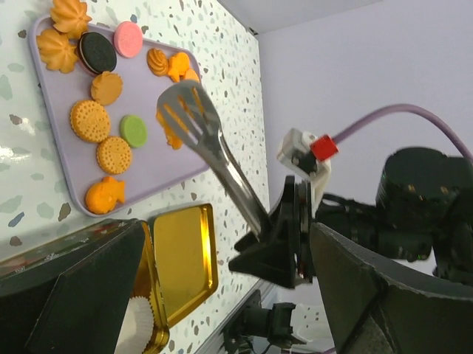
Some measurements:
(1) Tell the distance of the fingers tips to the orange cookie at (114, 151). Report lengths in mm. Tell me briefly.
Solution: Close to 258 mm.
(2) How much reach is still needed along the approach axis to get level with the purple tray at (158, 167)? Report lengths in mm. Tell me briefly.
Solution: Something like 227 mm.
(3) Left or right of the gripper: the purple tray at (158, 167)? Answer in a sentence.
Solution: The answer is left.
